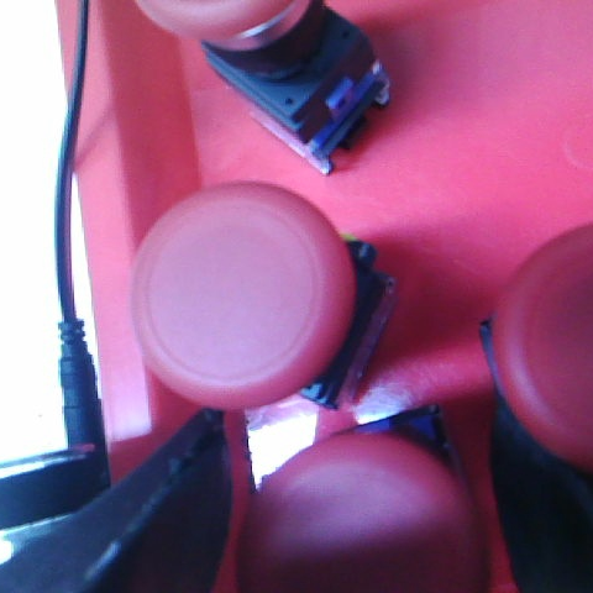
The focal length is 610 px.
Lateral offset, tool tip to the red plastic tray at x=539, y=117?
Maybe 1.9in right.
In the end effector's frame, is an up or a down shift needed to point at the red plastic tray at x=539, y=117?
It's up.
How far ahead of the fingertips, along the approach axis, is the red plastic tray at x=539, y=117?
That'd be 3.3in.
